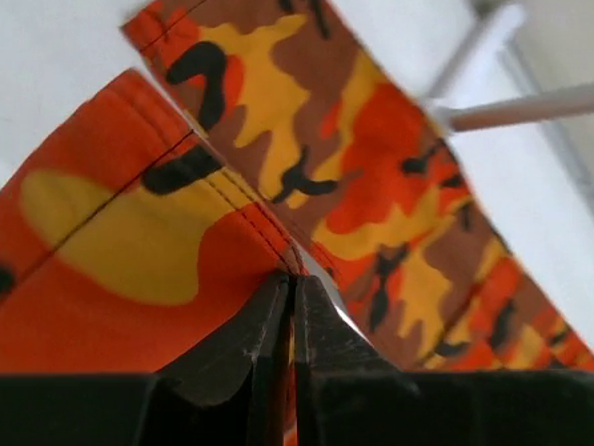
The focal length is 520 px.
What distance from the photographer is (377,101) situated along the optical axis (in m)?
0.531

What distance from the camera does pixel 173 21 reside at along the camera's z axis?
453 mm

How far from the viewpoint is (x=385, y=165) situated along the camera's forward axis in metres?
0.525

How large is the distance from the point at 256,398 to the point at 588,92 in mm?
411

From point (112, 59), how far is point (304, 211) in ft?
0.700

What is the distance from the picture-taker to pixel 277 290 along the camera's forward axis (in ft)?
0.416

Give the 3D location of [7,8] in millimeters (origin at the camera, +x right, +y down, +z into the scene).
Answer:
(-221, -163, 402)

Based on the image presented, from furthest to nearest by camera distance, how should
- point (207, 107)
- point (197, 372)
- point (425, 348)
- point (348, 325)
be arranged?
point (425, 348) > point (207, 107) > point (348, 325) > point (197, 372)

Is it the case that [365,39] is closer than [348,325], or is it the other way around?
[348,325]

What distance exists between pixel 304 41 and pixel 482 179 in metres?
0.270

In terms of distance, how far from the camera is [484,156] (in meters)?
0.613

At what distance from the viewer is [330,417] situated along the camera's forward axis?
1.28 inches

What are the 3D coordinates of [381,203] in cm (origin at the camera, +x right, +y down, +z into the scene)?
(8.5, -2.0, 52.1)

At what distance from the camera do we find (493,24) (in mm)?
589

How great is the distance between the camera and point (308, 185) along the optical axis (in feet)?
1.667

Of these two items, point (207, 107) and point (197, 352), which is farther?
point (207, 107)

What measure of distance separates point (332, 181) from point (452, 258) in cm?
18.0

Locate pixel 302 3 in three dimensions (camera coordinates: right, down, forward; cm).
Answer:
(0.6, -21.1, 50.2)

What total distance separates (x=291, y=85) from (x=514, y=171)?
0.314 metres

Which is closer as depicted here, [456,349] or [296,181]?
[296,181]

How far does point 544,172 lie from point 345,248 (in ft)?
1.060

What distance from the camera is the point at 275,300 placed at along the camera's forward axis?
0.119 meters

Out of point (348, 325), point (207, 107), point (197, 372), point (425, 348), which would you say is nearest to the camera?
point (197, 372)
